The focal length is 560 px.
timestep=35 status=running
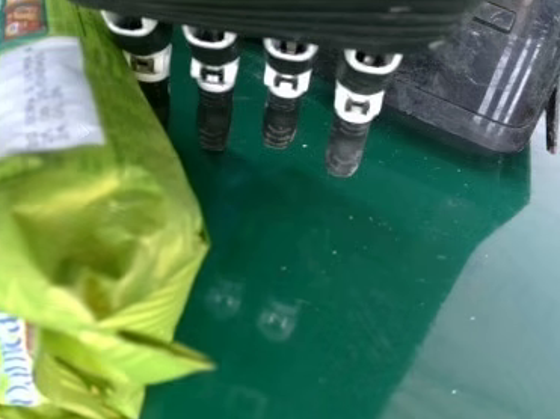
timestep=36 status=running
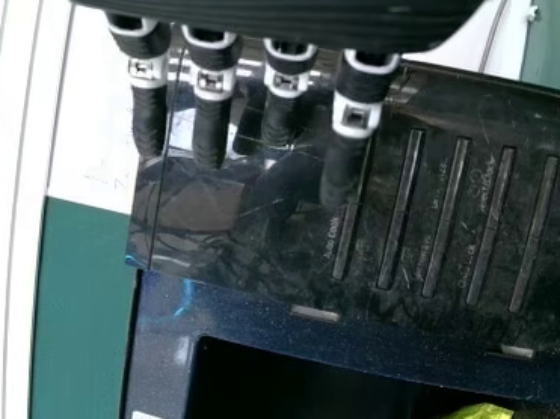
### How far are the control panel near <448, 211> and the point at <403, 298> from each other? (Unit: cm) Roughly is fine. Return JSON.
{"estimate_cm": 4}

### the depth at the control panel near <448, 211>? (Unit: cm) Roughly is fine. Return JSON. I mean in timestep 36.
{"estimate_cm": 22}

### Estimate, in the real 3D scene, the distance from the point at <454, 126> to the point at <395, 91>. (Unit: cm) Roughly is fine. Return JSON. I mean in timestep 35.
{"estimate_cm": 3}

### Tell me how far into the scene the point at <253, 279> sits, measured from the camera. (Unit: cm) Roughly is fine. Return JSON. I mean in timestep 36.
{"estimate_cm": 23}

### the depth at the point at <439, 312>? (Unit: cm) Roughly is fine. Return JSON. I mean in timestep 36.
{"estimate_cm": 22}

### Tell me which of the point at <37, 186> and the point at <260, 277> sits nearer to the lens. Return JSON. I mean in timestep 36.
{"estimate": "point at <260, 277>"}

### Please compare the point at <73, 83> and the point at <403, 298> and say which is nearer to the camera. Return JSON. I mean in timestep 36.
{"estimate": "point at <403, 298>"}

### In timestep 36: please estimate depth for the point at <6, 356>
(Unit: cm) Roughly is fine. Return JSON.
{"estimate_cm": 80}

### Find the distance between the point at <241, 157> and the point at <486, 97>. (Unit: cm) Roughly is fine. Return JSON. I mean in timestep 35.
{"estimate_cm": 11}

